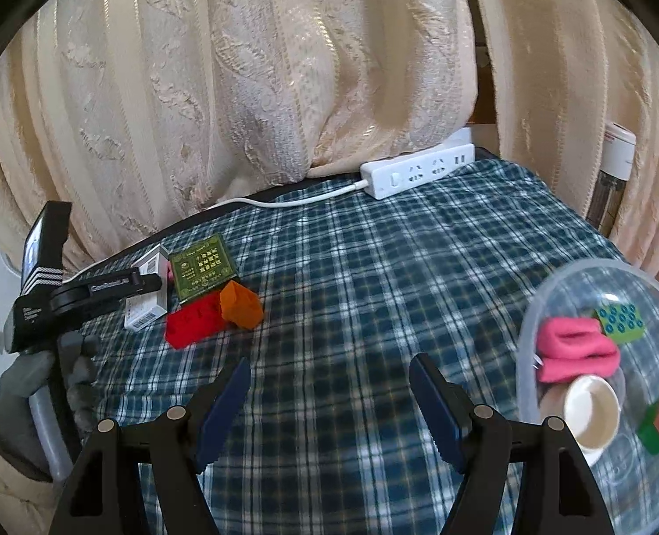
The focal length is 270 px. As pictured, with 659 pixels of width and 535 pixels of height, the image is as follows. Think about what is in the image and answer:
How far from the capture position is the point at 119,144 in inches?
13.08

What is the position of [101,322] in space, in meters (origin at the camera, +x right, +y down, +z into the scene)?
(-0.351, 0.076, 0.299)

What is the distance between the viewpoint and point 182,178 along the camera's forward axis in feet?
1.299

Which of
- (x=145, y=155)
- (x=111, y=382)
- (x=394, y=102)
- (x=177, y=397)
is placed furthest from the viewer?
(x=145, y=155)

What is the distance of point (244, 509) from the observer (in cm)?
11.1

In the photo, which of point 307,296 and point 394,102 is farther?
point 394,102

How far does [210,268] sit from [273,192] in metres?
0.226

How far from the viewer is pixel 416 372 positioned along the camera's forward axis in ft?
0.324

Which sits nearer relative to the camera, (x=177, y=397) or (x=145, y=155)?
(x=177, y=397)

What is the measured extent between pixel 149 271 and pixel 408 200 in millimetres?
338

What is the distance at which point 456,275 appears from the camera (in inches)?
8.52

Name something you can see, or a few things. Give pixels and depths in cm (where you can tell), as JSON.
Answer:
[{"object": "white power strip", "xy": [417, 172], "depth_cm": 33.8}, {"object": "green brick", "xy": [621, 323]}, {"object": "white cup", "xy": [593, 411]}, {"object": "clear bowl", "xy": [549, 297]}]

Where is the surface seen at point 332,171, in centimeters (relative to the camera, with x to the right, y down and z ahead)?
(0.4, -14.3, 38.7)

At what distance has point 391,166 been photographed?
12.67 inches

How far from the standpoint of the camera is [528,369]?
11.1 centimetres

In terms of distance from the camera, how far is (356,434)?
0.463ft

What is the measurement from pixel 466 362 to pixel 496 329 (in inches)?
1.45

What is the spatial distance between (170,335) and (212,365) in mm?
51
